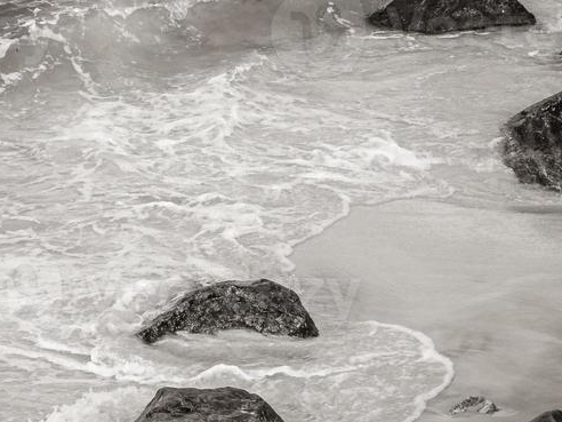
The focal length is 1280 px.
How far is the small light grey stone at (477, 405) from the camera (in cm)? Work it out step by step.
Endpoints: (449, 409), (499, 409)
Actual span ≈ 23.5 cm
Apparent span = 499 - 449 = 50 px
Distance = focal length · actual span / apparent span = 1280 · 23.5 / 50 = 601.6 cm
